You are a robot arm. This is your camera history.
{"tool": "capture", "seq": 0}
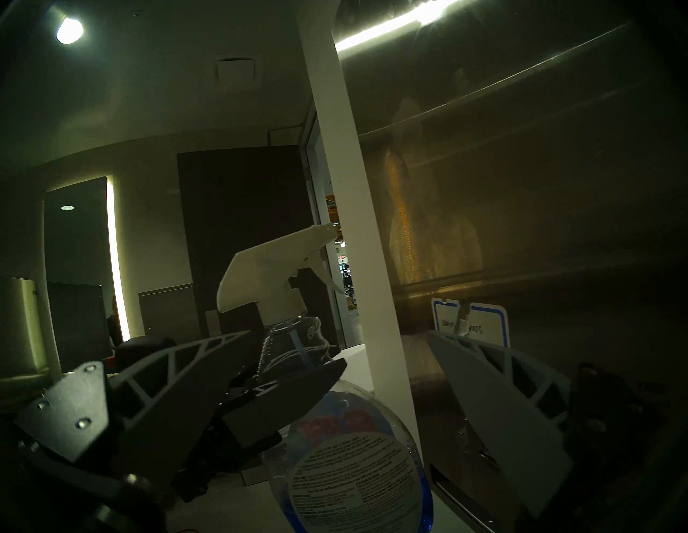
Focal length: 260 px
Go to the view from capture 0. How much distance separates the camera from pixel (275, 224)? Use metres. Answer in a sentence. The camera is 1.90 meters from pixel (275, 224).
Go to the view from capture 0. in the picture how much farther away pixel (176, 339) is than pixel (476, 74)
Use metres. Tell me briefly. Just about 1.66 meters.
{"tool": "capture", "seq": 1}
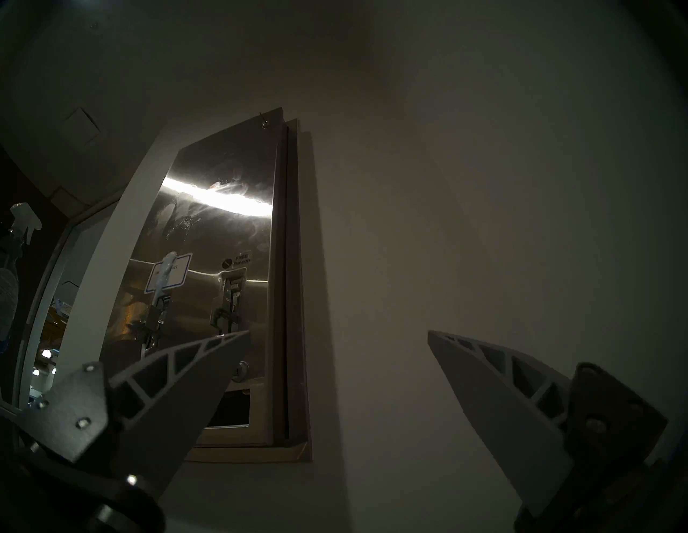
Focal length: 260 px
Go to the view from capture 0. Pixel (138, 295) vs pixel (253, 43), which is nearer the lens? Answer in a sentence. Pixel (253, 43) is closer.
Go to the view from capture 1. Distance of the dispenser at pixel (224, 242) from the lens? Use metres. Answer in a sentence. It's 0.38 meters away.
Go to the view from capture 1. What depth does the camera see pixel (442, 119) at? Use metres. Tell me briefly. 0.46 meters, roughly.
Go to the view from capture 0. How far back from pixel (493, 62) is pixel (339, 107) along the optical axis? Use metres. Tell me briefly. 0.37 meters behind.
